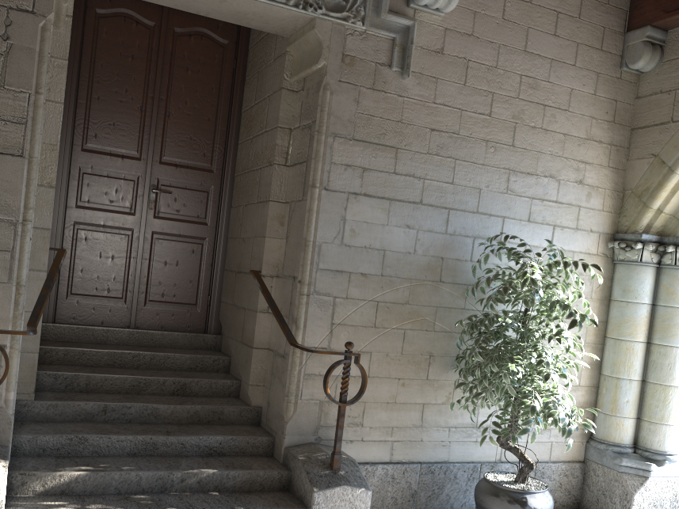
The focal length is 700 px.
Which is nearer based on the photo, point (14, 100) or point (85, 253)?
point (14, 100)

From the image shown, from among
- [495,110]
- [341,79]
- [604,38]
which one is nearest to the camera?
[341,79]

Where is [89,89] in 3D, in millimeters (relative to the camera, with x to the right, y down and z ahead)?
(-1489, -985, 4228)

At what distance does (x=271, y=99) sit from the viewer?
403 cm

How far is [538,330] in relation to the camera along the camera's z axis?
135 inches

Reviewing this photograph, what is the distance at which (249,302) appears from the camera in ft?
13.1

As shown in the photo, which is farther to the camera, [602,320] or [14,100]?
[602,320]

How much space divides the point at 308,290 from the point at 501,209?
125cm

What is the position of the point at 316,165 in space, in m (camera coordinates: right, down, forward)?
(-0.12, -0.44, 3.56)

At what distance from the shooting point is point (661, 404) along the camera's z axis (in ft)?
13.5

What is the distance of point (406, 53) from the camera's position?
371 centimetres

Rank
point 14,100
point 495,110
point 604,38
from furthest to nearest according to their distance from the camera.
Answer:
point 604,38 → point 495,110 → point 14,100

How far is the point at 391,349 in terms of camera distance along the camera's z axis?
375 centimetres

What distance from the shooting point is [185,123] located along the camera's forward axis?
4.46 meters

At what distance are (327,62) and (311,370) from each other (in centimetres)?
155

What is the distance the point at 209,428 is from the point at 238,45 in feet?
8.01

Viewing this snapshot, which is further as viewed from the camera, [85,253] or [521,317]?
[85,253]

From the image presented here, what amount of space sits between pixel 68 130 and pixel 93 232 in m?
0.61

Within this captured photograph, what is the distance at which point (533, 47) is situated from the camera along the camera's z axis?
4.07 metres

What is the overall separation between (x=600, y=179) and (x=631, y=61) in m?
0.71

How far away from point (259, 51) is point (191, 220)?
1.13 meters

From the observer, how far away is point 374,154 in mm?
3677

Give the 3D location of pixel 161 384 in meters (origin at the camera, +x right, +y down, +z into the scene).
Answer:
(-1.00, 0.73, 3.87)
